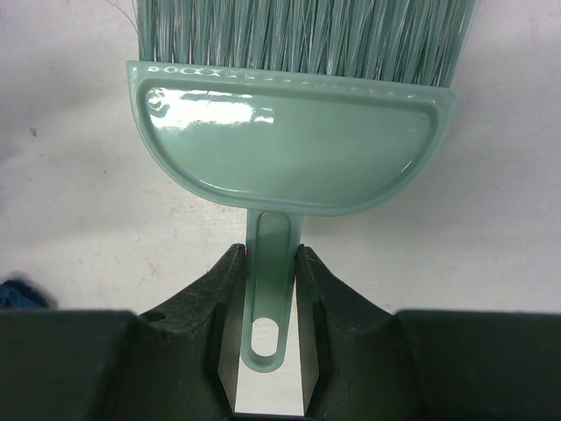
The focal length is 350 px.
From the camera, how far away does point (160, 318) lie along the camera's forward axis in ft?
0.232

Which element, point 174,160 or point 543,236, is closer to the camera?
point 174,160

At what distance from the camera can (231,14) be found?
117 millimetres

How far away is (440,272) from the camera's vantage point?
188mm

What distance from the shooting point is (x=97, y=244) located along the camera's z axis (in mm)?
223

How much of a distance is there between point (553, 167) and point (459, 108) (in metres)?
0.053

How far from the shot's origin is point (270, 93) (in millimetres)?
119

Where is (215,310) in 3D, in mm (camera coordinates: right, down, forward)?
(-15, 23, 79)

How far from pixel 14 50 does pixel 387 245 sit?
0.752 ft

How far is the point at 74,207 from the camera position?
21.6cm

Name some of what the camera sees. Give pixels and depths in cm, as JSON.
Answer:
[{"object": "brush", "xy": [299, 149], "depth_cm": 12.4}]

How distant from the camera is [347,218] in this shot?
0.611 feet

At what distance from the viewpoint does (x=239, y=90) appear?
0.121m

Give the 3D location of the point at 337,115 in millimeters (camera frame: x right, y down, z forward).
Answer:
(20, -32, 119)

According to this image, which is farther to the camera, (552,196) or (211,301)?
(552,196)

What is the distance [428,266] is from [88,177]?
0.204m

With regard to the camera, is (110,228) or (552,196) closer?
(552,196)

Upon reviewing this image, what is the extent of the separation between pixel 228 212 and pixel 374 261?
0.087 metres
